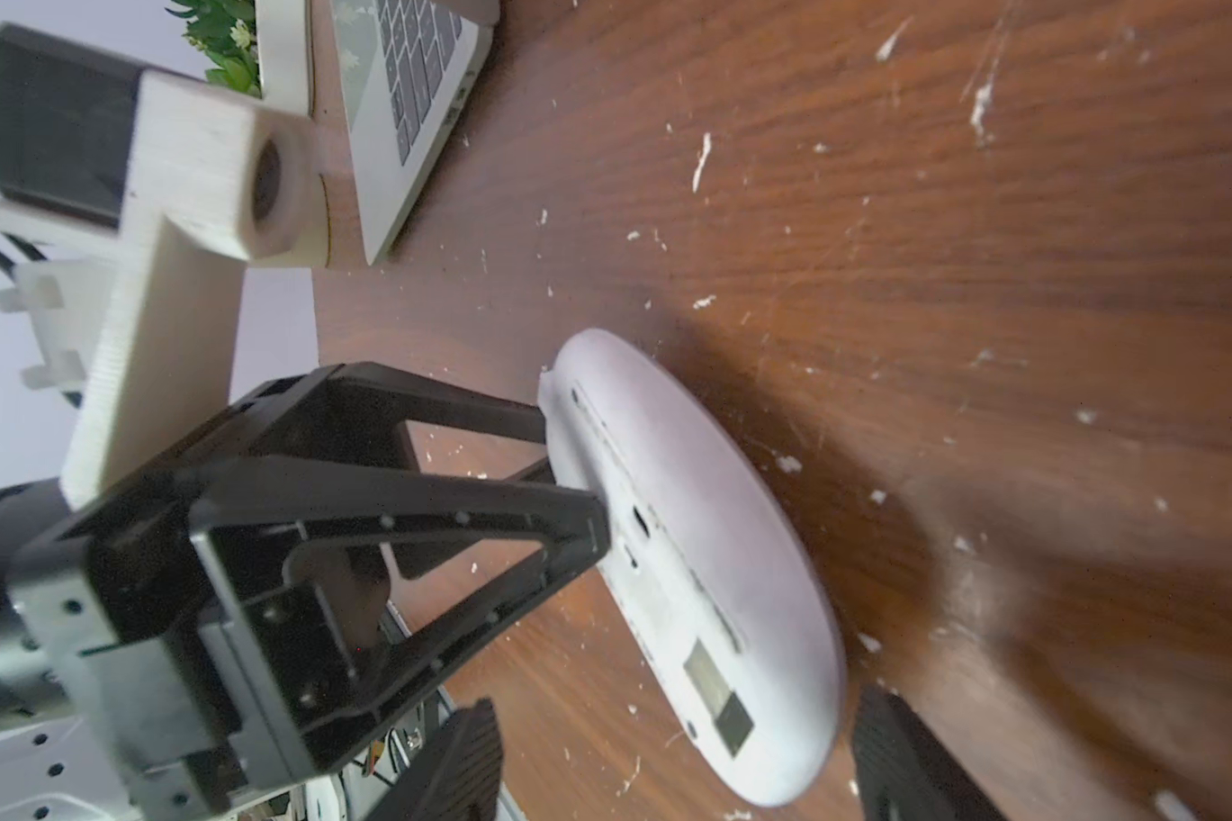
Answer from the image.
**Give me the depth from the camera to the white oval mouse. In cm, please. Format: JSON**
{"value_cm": 12}

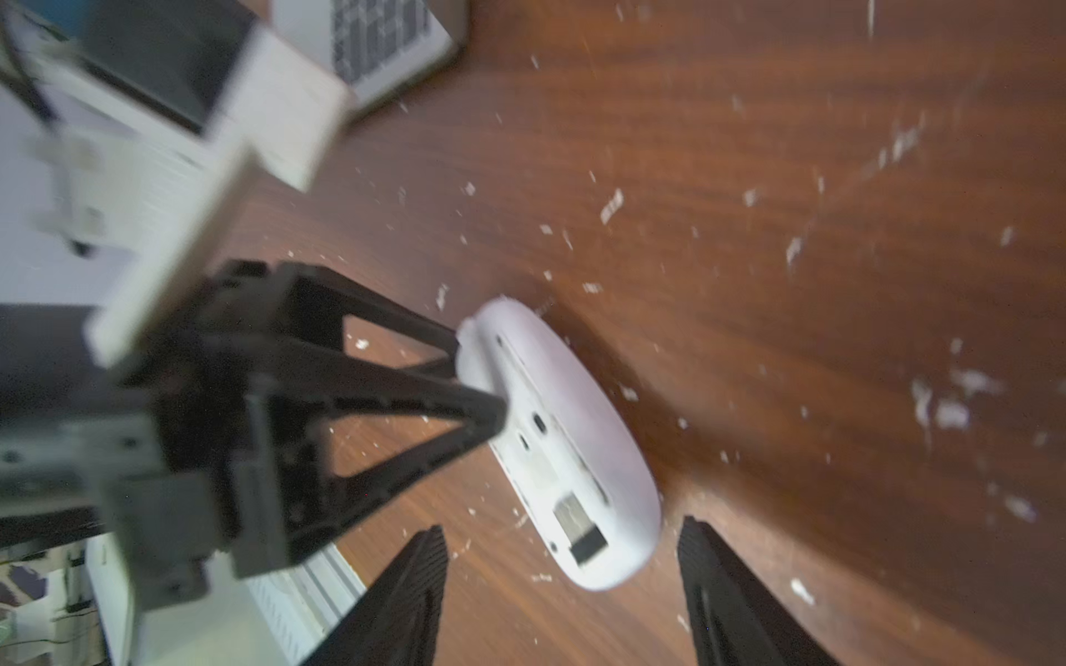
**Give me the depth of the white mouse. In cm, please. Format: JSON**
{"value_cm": 13}

